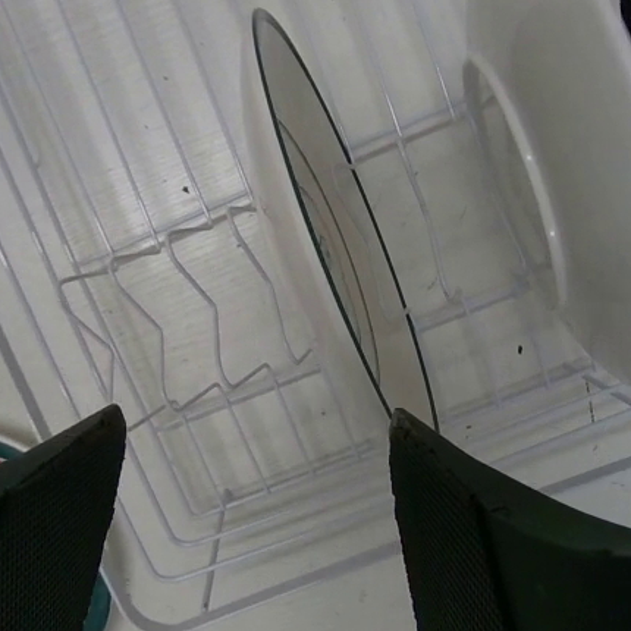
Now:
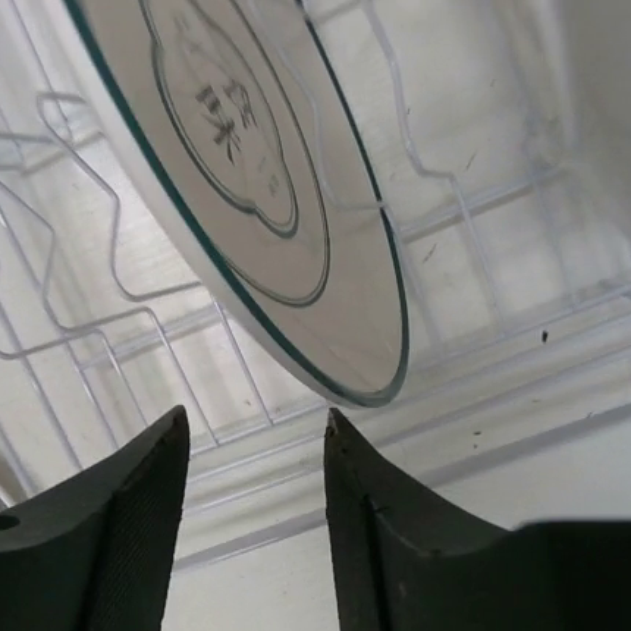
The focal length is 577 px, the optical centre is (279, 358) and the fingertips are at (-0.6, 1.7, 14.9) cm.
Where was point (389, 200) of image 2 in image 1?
[411, 305]
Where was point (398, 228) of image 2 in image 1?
[417, 322]
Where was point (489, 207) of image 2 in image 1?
[483, 307]
